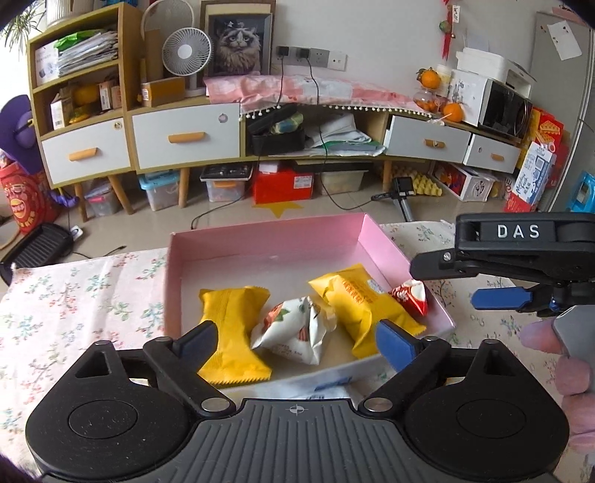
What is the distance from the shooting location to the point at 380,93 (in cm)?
90.3

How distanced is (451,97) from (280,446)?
151.2cm

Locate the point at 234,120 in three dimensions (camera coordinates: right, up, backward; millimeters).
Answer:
(-206, 441, -799)

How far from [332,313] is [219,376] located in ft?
0.35

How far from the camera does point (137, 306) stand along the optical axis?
10.47 inches

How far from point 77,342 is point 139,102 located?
0.84 m

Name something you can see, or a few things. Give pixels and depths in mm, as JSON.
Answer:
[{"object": "pink box", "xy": [260, 237], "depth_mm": 329}, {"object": "floral cloth", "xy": [74, 297], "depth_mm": 259}]

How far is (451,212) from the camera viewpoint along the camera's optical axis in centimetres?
114.5

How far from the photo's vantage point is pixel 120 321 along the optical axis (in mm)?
248

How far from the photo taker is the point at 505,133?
3.420 feet

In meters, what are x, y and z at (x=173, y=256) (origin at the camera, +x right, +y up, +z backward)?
(-0.135, 0.001, -0.280)

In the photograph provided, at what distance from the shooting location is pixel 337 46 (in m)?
0.92

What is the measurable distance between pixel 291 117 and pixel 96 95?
2.438ft

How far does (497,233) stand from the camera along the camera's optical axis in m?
0.10

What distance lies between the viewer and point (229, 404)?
0.06 meters

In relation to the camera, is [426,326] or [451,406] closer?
[451,406]

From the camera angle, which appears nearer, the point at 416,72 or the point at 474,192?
the point at 416,72

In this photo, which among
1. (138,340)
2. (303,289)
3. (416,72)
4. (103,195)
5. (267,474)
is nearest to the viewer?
(267,474)
